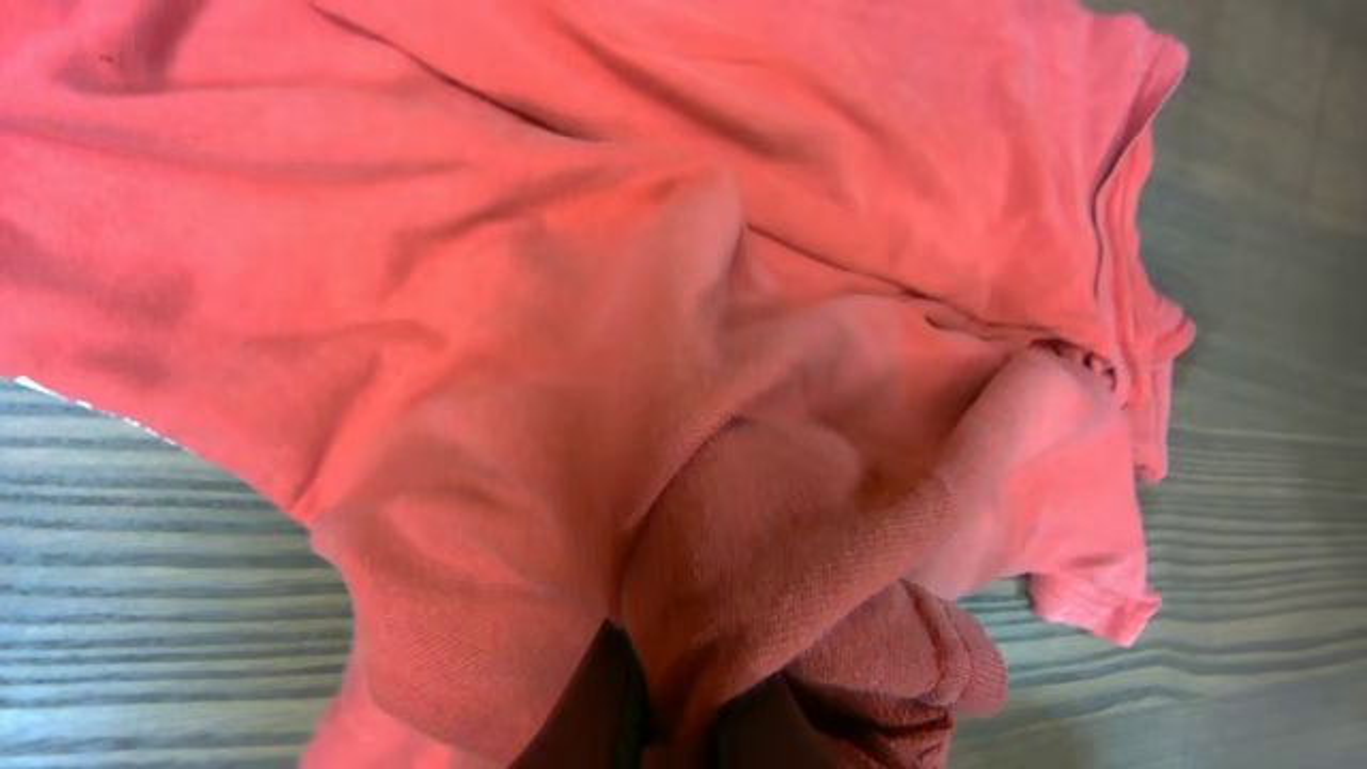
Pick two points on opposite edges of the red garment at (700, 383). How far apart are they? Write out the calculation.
Actual size ≈ 42.0 cm
Opposite edges: (43, 383), (1167, 383)
Apparent size = 1167 - 43 = 1124 px
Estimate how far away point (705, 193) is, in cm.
21.6
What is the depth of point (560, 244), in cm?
20.3
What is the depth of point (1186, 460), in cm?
35.5
